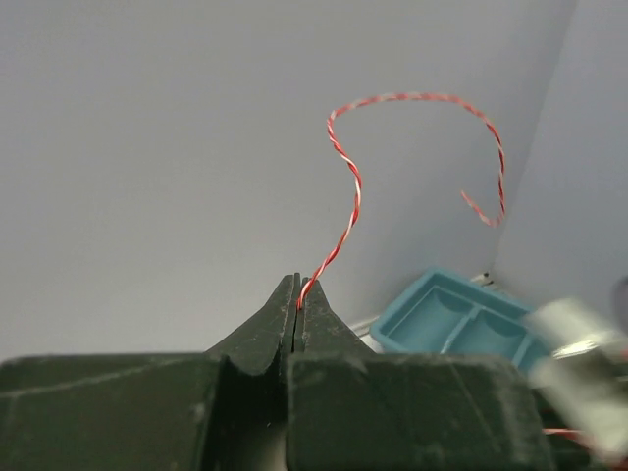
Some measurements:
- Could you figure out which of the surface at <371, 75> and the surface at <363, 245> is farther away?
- The surface at <363, 245>.
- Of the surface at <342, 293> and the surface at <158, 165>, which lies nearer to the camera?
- The surface at <158, 165>.
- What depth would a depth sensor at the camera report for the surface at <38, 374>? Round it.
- 3 cm.
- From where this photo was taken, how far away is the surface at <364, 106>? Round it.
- 63 cm.
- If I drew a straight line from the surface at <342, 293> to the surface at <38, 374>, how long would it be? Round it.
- 82 cm.
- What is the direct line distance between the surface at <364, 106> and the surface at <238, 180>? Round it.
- 24 cm.
